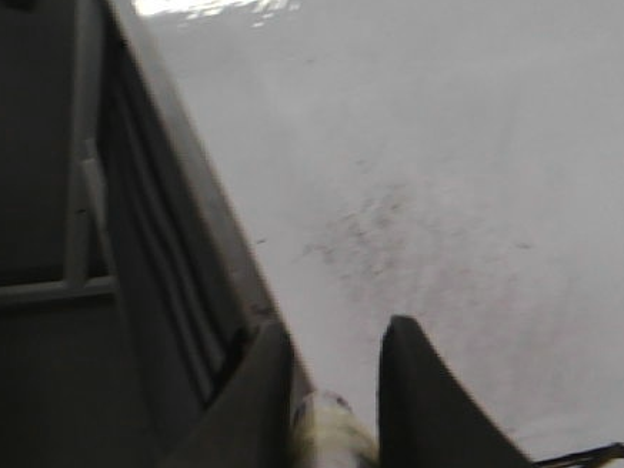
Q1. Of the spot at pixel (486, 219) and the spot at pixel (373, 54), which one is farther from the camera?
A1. spot at pixel (373, 54)

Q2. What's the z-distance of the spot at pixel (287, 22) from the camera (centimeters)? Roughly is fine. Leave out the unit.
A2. 45

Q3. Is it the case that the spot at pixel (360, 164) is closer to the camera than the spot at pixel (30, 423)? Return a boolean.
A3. True

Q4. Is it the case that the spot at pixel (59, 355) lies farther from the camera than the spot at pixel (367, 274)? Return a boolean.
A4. True

